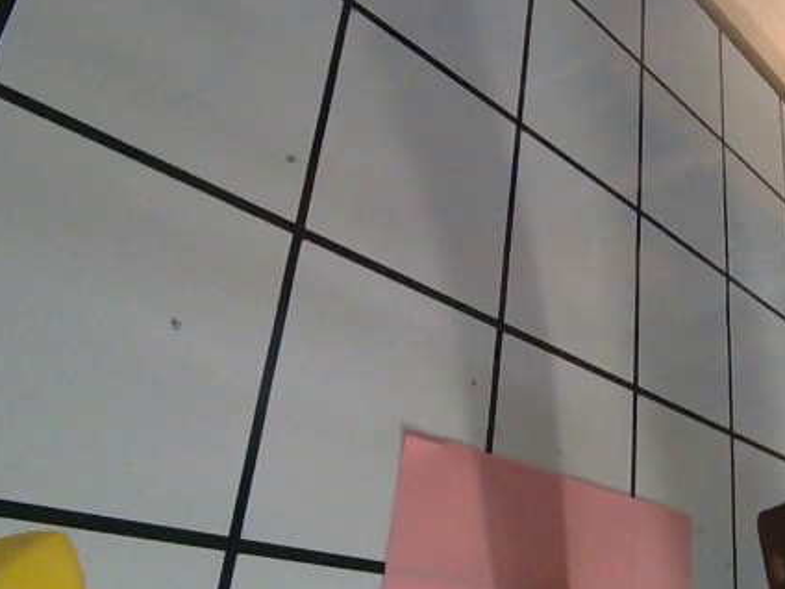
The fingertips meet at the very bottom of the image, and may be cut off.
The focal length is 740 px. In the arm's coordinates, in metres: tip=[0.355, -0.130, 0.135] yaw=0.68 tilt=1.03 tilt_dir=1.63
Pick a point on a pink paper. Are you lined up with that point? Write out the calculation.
Pink paper: pixel (517, 563)
Going straight down, the gripper lands at: (84, 547)
Gap right in the image ≈ 0.161 m
Gap up in the image ≈ -0.007 m
Image right, in the arm's axes = (cos(yaw), sin(yaw)) = (cos(0.68), sin(0.68)) = (0.778, 0.629)
Image up, in the arm's axes = (-sin(yaw), cos(yaw)) = (-0.629, 0.778)
Move = gap right × image right + gap up × image up = 0.161 × (0.778, 0.629) + (-0.007) × (-0.629, 0.778) = (0.130, 0.096) m
Goal = tip + move = (0.355, -0.130) + (0.130, 0.096) = (0.485, -0.034) m
Length of the move = √(0.130² + 0.096²) = 0.162 m
Lined up (within 0.02 m)? 0.162 ≥ 0.02, so no
